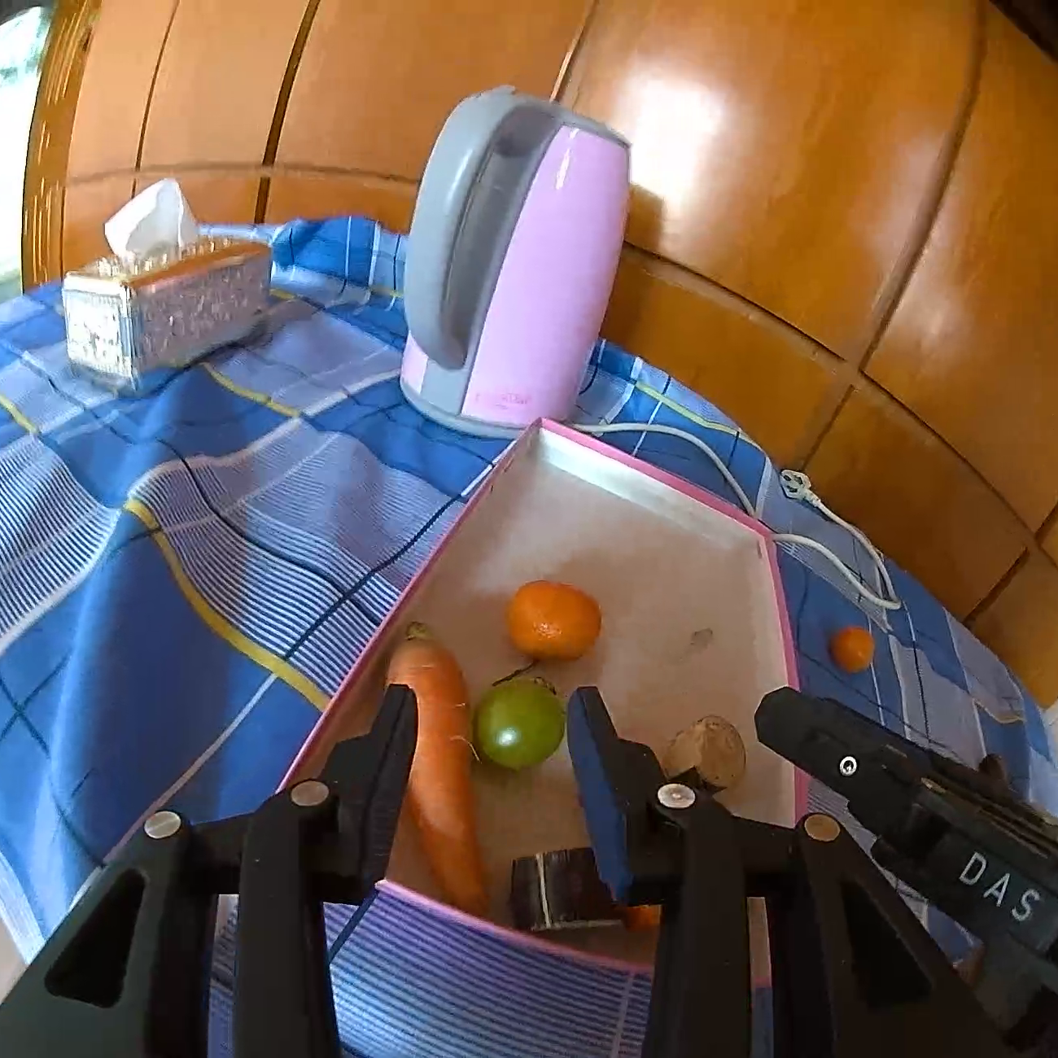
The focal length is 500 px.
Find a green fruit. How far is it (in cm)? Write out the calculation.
Location: (521, 725)
Edge pixels: (519, 676), (519, 771)
Apparent size = 771 - 676 = 95 px
True size ≈ 3.4 cm
Distance from the camera = focal length × true size / apparent size = 500 × 3.4 / 95 = 17.9 cm
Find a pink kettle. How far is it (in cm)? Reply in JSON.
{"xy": [519, 261], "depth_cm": 26.7}
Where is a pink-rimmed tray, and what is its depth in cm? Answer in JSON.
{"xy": [657, 477], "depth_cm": 33.0}
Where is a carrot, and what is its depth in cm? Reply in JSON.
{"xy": [442, 782], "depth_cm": 14.7}
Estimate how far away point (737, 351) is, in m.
0.441
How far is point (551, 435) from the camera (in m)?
0.340
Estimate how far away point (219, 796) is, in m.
0.139
